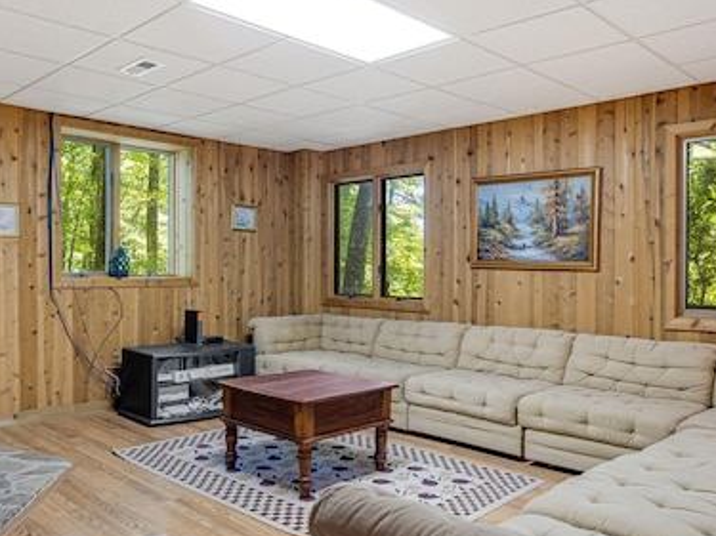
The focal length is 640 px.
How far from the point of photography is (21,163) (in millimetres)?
5176

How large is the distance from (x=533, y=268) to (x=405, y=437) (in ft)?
5.76

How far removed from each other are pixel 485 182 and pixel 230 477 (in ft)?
11.0

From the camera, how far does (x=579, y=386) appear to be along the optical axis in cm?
474

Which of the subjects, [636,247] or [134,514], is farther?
[636,247]

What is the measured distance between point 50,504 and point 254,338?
120 inches

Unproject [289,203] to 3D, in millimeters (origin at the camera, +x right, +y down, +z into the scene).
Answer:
(-782, -729, 7214)

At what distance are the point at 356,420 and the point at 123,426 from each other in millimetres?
2205

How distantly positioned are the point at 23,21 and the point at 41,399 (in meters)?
3.24

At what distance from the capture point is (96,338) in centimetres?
562

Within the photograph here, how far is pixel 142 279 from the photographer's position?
5932mm

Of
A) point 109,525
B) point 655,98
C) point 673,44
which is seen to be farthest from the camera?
point 655,98

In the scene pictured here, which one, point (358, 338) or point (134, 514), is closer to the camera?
point (134, 514)

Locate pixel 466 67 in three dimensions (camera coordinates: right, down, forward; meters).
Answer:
(0.69, -1.28, 4.16)

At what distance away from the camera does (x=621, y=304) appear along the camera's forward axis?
4.99 meters

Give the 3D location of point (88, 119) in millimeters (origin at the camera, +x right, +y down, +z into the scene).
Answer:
(-2375, -1312, 5547)

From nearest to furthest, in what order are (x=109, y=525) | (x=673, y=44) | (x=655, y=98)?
1. (x=109, y=525)
2. (x=673, y=44)
3. (x=655, y=98)

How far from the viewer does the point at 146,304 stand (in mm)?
5964

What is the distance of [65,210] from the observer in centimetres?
562

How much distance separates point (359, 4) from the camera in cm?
328

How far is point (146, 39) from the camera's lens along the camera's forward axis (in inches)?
141

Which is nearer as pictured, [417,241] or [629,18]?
[629,18]

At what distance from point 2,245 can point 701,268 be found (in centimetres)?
533
